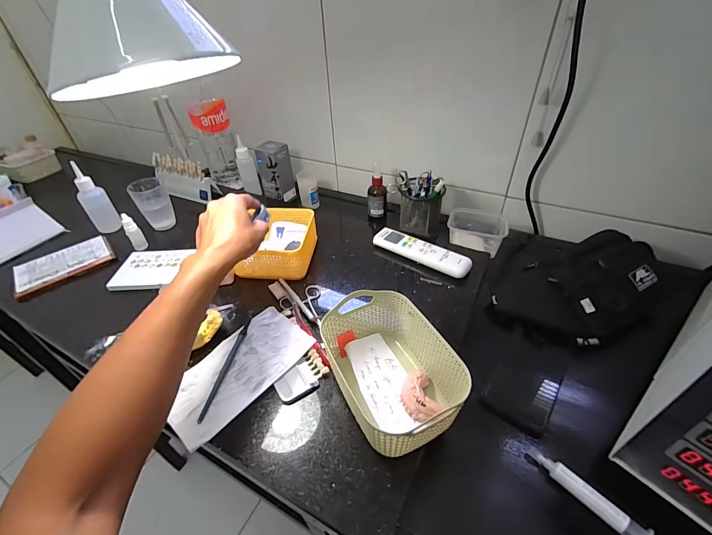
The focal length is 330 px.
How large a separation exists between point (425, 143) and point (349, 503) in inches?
26.09

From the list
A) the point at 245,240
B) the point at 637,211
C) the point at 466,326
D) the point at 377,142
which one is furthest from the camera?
the point at 377,142

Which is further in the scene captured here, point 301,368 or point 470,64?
point 470,64

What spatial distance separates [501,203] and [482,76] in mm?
242

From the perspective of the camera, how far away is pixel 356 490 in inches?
13.18

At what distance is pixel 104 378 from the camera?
0.833 ft

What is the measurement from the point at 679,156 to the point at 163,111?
3.240ft

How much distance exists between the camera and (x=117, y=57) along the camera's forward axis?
0.909 feet

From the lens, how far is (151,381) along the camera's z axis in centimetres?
27.7

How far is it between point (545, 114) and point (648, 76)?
0.140 meters

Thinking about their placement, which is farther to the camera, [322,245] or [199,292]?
[322,245]

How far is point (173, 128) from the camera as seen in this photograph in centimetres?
78.4

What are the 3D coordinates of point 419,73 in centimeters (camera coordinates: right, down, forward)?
(12.5, -38.4, 65.7)

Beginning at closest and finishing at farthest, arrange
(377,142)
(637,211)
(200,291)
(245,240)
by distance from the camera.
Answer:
(200,291), (245,240), (637,211), (377,142)

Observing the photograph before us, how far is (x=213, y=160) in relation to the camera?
825 millimetres

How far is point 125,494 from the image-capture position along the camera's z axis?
0.825 feet

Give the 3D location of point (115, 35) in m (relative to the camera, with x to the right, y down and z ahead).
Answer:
(-0.199, -0.192, 0.275)

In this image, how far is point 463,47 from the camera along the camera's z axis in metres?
0.595

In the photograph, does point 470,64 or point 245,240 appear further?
point 470,64

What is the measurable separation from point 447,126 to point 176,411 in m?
0.680

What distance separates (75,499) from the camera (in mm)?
217

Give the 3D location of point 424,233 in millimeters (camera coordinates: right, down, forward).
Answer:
(140, -68, 678)

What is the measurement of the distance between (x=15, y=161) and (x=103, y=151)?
13.16 inches
